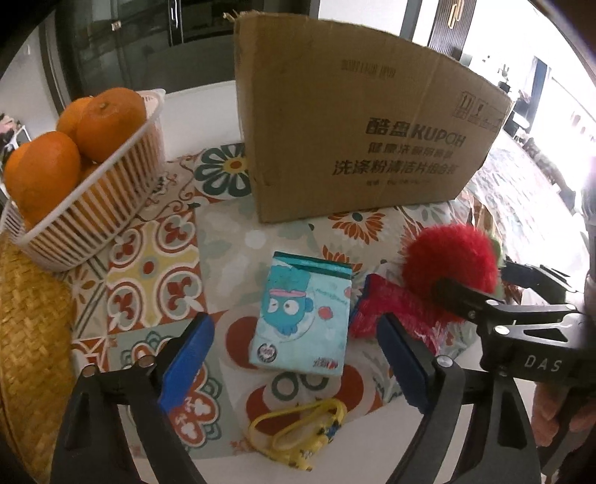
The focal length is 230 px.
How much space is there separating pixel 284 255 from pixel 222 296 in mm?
54

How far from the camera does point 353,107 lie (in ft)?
0.342

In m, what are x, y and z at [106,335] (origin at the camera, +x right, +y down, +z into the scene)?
(-0.148, 0.065, 0.126)

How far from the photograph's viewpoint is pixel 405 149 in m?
0.139

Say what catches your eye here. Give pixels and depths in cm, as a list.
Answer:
- tissue pack (304, 317): 12.3 cm

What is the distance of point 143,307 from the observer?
14.3 centimetres

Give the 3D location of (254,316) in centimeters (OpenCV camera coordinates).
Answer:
(-2.7, 4.2, 14.9)

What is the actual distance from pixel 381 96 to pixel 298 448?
195 mm

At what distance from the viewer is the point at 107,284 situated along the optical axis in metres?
0.147

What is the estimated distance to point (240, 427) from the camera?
110 mm

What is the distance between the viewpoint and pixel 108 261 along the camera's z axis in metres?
0.157

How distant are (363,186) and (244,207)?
0.102m

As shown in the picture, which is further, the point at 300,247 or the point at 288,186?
the point at 300,247

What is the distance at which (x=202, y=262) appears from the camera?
6.54 inches

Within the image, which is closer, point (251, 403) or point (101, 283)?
point (251, 403)

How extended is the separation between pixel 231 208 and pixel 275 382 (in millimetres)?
145

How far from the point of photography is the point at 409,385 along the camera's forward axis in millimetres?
67

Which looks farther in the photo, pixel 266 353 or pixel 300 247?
pixel 300 247
